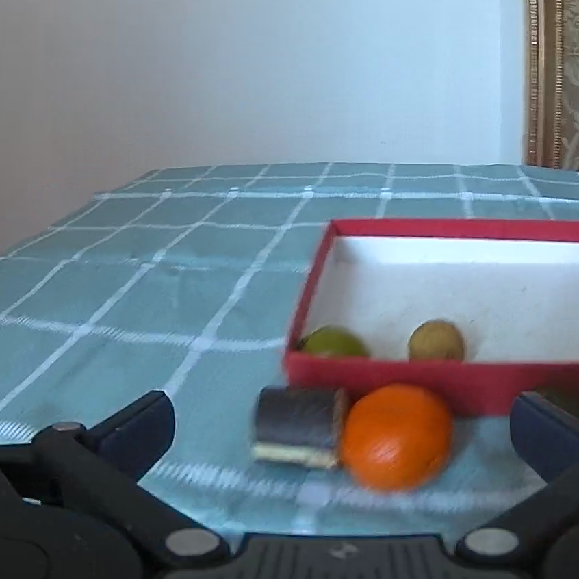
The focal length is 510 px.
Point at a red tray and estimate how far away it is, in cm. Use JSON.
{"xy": [555, 374], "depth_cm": 20.2}
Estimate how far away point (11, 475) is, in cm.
7.9
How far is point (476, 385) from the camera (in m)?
0.208
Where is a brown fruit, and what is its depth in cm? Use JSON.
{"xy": [436, 341], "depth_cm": 24.2}
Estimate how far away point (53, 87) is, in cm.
78.4
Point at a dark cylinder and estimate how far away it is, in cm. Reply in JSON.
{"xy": [298, 428], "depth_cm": 18.5}
